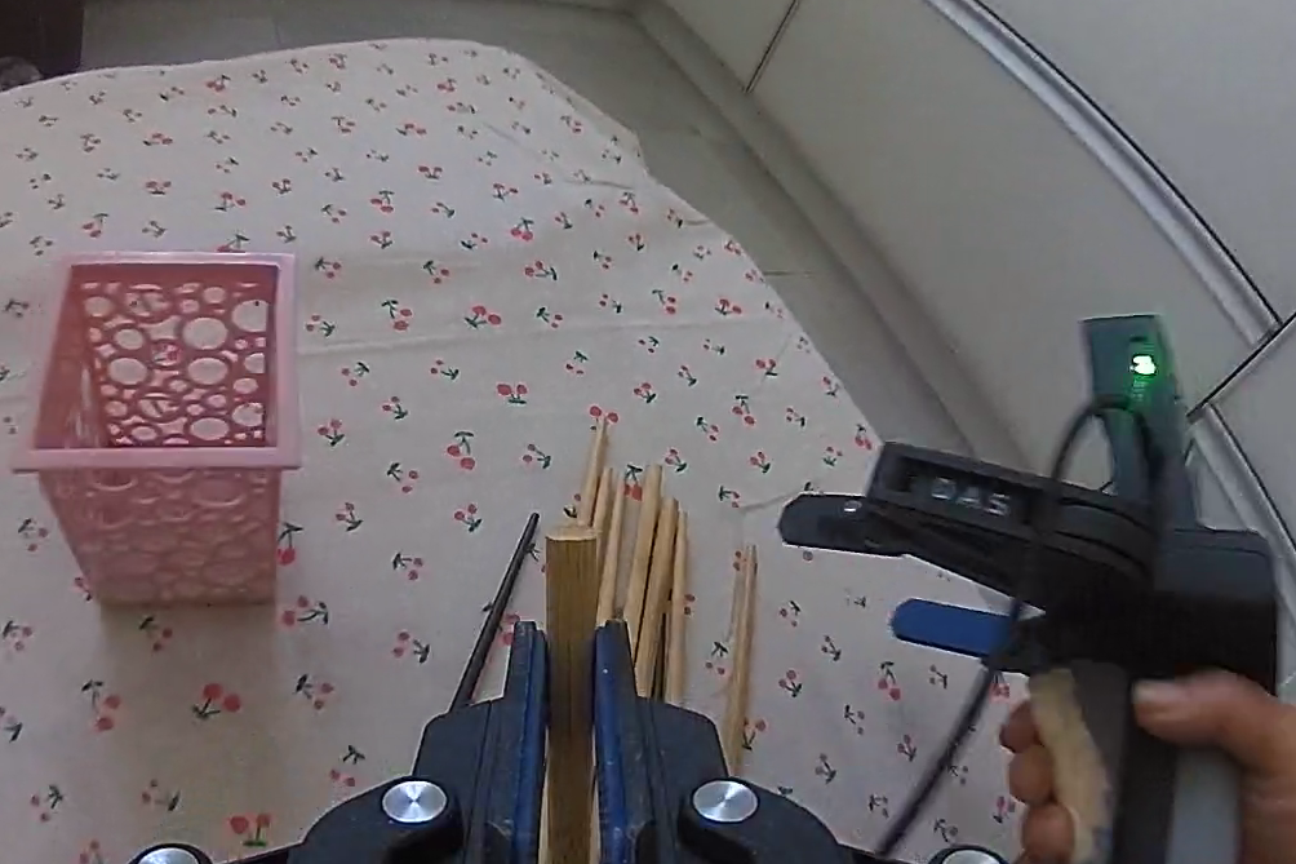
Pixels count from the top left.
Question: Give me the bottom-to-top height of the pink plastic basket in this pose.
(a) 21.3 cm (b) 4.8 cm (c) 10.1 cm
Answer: c

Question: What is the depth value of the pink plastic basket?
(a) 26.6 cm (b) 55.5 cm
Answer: a

